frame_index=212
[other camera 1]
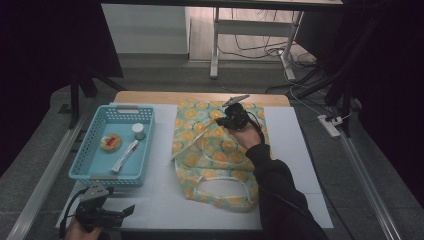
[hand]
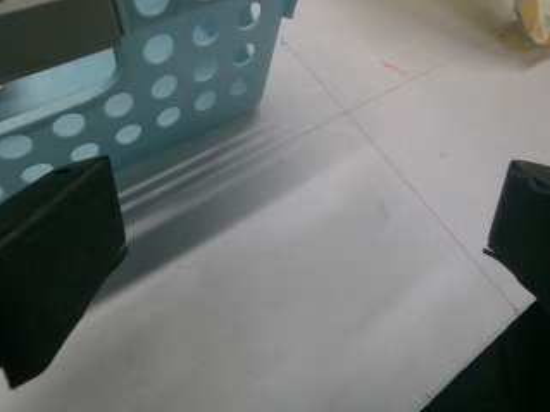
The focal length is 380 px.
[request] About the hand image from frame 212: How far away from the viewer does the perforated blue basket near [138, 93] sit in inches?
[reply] 4.5 inches
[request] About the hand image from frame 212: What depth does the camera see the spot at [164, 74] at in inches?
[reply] 4.5 inches
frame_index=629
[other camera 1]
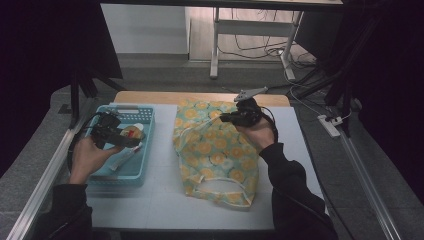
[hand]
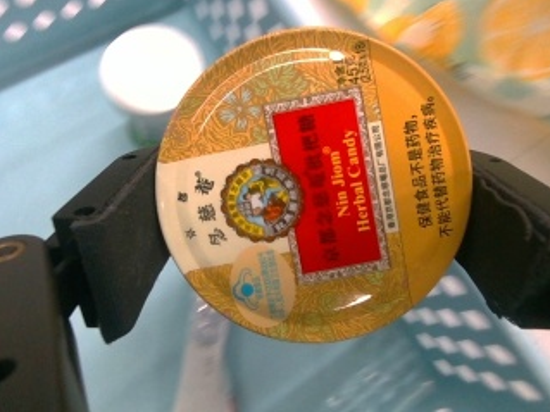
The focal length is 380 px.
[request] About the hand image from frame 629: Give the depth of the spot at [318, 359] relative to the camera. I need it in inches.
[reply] 7.5 inches
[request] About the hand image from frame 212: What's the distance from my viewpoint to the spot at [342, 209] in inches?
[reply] 5.9 inches
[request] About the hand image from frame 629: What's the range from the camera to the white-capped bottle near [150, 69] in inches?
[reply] 6.1 inches
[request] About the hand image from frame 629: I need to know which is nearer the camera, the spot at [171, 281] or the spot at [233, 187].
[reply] The spot at [233, 187]
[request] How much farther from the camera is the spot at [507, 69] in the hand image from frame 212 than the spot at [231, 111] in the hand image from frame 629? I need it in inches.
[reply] 4.9 inches
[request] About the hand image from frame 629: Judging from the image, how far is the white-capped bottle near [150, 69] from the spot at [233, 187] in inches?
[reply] 4.0 inches
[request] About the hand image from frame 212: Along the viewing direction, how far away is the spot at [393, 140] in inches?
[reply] 6.7 inches
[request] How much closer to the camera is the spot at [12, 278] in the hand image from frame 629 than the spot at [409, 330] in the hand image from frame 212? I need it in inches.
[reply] 2.8 inches
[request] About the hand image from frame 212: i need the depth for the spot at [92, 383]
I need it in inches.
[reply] 4.5 inches
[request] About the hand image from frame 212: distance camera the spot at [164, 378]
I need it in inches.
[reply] 4.6 inches
